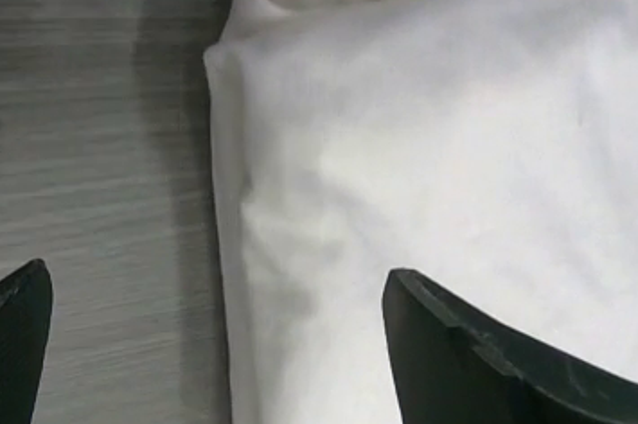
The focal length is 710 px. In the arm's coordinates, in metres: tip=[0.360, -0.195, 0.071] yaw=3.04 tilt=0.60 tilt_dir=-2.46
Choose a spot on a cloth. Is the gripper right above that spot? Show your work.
Cloth: at (531, 99)
Spot straight below the gripper: (136, 176)
Offset right in the picture: about 0.105 m
Offset up in the picture: about 0.018 m
Picture right, in the arm's axes = (cos(yaw), sin(yaw)) = (cos(3.04), sin(3.04)) = (-0.995, 0.101)
Picture up, in the arm's axes = (-sin(yaw), cos(yaw)) = (-0.101, -0.995)
Move = offset right * picture right + offset up * picture up = 0.105 * (-0.995, 0.101) + 0.018 * (-0.101, -0.995) = (-0.106, -0.007) m
Goal = tip + move = (0.360, -0.195) + (-0.106, -0.007) = (0.254, -0.202) m
Distance to move = sqrt((-0.106)^2 + (-0.007)^2) = 0.106 m
Lined up (within 0.02 m)? 0.106 >= 0.02, so no
